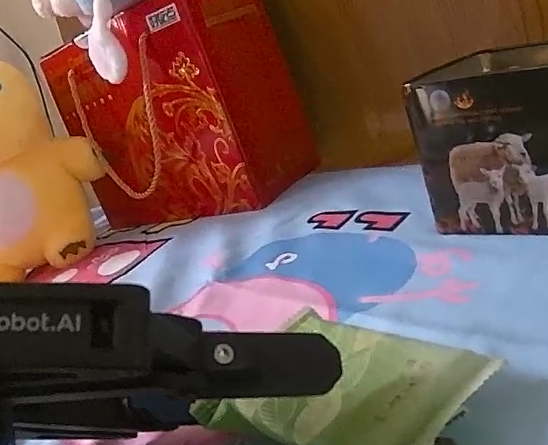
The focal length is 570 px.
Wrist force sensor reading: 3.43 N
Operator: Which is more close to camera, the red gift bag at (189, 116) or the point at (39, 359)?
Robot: The point at (39, 359) is closest.
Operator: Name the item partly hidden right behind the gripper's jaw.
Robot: A green packet
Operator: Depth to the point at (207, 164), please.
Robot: 46.9 centimeters, roughly.
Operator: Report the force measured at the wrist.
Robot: 3.43 N
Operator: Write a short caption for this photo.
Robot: Robot gripper over a cartoon-print cloth
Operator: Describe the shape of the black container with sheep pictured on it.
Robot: It is box-shaped with flat sides and straight edges.
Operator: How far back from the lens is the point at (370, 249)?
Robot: The point at (370, 249) sits about 30.3 centimeters away.
